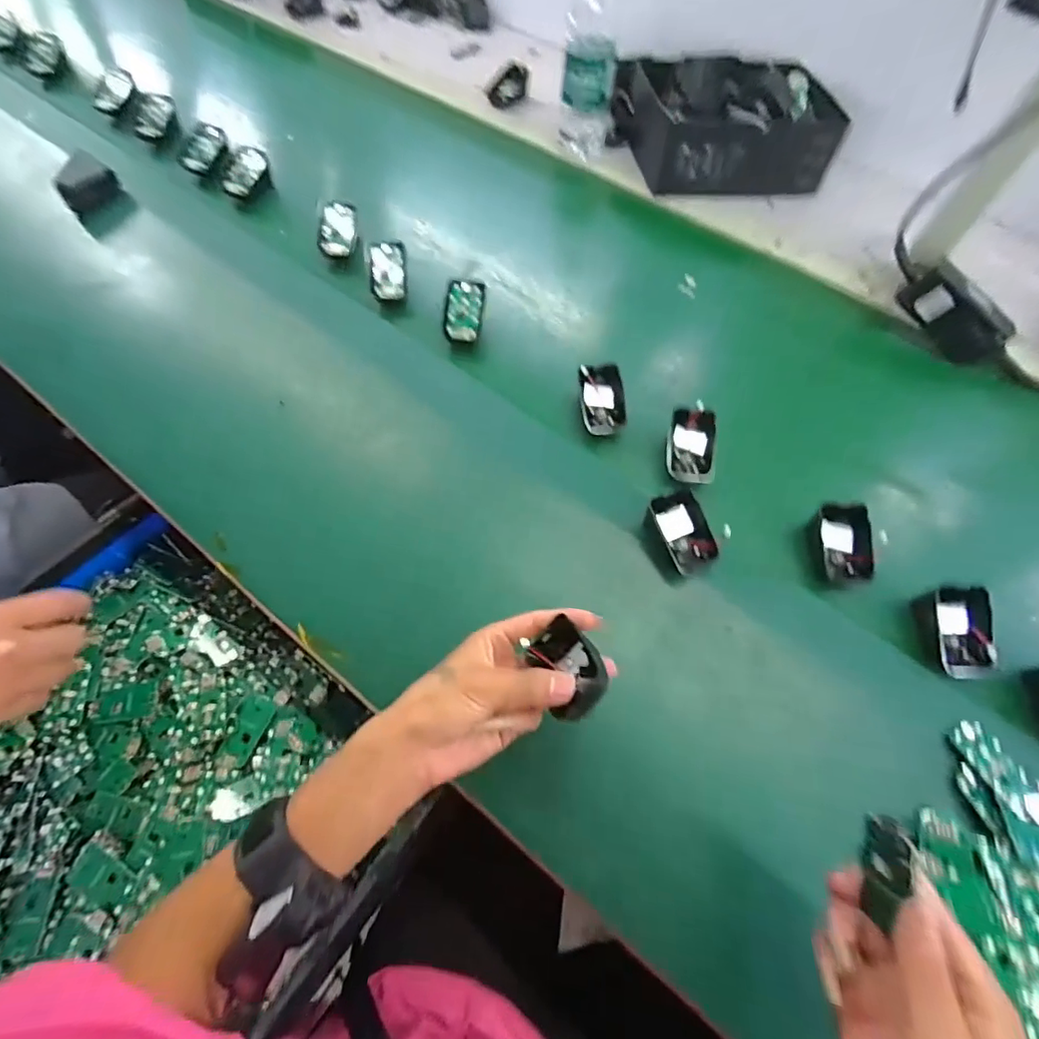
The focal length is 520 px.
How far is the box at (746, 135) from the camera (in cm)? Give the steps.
Edges: (616, 120), (850, 123)
Actual size ~ 32.3 cm
Apparent size = sqrt((850 - 616)**2 + (123 - 120)**2) = 234 px
Depth = focal length * actual size / apparent size = 520 * 32.3 / 234 = 71.8 cm
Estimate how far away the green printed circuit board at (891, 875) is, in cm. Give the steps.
Edges: (889, 817), (886, 935)
Actual size ~ 6.4 cm
Apparent size = sqrt((889 - 886)**2 + (935 - 817)**2) = 118 px
Depth = focal length * actual size / apparent size = 520 * 6.4 / 118 = 28.2 cm
